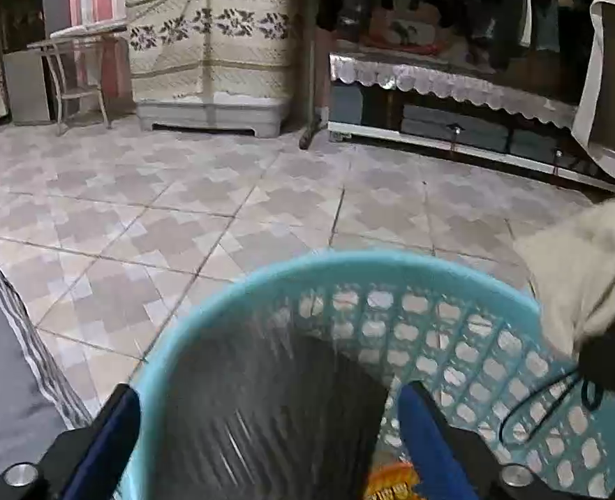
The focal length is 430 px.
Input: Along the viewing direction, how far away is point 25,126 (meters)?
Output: 2.183 meters
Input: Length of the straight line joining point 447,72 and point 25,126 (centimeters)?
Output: 238.1 centimeters
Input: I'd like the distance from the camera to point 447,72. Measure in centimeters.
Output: 167.9 centimeters
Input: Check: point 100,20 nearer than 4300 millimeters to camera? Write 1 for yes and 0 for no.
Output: 1
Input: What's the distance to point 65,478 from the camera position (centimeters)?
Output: 6.3 centimeters
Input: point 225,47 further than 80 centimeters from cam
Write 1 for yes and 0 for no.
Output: 1
